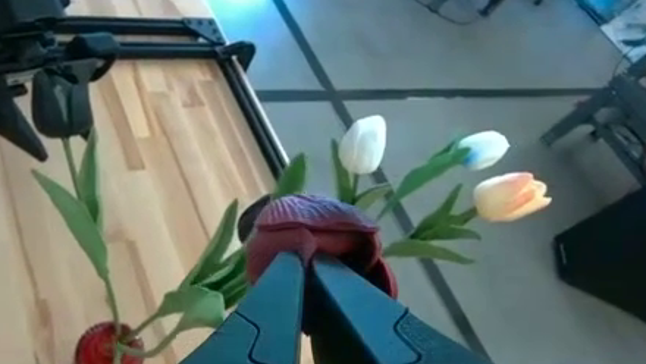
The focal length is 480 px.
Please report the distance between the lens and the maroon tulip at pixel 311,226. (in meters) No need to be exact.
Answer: Somewhere near 0.11m.
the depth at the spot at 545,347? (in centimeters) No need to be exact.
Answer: The camera is 204cm from the spot at 545,347.
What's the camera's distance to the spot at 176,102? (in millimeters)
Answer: Close to 705mm.
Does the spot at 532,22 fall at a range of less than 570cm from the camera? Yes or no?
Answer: Yes.
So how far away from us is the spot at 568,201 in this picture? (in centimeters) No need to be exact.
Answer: The camera is 276cm from the spot at 568,201.
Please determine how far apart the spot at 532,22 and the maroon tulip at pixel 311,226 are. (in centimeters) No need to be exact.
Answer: Looks like 445cm.
